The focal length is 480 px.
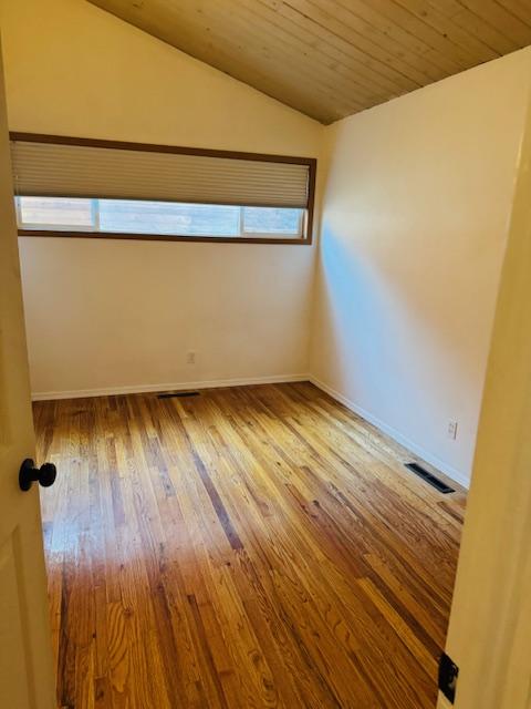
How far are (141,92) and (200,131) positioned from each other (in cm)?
55

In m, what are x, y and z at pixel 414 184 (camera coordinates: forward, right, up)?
(3.29, 1.03, 1.17)

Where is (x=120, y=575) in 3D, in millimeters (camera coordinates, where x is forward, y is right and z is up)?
(2111, -646, -979)

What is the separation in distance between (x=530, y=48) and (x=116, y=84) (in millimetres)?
2923

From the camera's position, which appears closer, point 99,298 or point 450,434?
point 450,434

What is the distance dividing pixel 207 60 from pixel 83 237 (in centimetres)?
177

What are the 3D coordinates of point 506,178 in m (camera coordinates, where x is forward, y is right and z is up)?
(2.58, 1.30, 0.95)

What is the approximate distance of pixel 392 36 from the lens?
8.93ft

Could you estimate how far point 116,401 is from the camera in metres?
4.21

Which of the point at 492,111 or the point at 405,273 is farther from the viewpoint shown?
the point at 405,273

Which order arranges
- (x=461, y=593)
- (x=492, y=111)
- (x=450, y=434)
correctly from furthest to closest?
1. (x=450, y=434)
2. (x=492, y=111)
3. (x=461, y=593)

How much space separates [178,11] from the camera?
3260 millimetres

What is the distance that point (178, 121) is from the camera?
400cm

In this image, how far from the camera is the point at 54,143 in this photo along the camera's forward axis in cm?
372

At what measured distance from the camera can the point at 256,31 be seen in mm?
3191

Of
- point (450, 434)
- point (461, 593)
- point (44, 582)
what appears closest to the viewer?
point (461, 593)

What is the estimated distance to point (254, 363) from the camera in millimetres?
4816

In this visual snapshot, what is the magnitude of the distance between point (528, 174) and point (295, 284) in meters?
4.33

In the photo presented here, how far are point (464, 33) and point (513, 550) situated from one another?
2837mm

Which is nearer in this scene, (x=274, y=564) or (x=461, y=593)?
(x=461, y=593)

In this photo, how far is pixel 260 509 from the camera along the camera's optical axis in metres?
2.67

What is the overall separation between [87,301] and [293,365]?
2.10 meters

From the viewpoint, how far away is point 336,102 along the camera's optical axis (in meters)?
3.84
